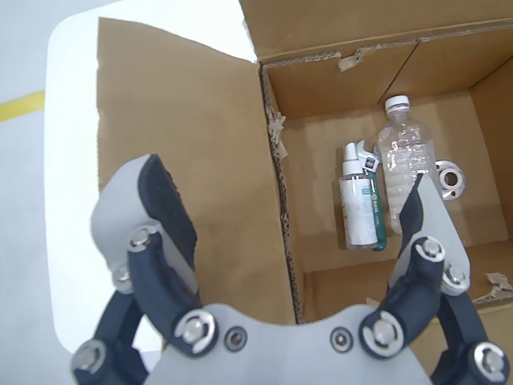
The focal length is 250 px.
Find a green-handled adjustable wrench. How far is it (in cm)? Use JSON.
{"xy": [378, 220], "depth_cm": 31.8}
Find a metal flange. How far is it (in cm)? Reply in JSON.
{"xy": [450, 181], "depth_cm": 33.4}
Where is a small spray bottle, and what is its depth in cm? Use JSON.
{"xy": [356, 209], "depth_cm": 31.3}
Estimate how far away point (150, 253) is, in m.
0.07
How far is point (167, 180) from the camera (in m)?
0.10
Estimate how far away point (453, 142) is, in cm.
34.7
